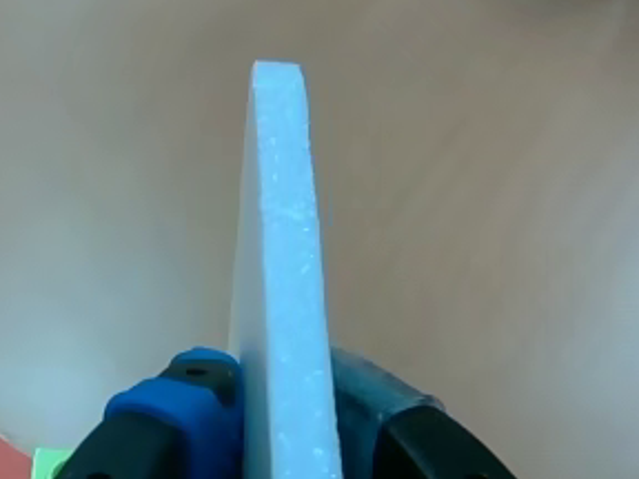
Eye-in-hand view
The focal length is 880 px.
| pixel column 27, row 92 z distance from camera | 10.2in |
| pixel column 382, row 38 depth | 11.2in |
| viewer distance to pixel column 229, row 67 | 10.7in |
